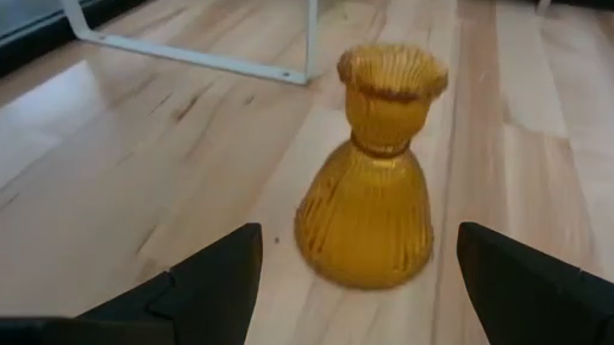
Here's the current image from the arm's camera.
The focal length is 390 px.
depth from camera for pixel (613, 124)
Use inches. 11.5 in.
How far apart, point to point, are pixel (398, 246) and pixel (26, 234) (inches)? 7.4 in.
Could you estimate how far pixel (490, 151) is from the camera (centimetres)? 26.1 cm.
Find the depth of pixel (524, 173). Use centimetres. 24.7 cm.
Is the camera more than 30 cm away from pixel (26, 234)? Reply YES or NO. NO.
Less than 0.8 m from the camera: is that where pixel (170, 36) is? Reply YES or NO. YES.
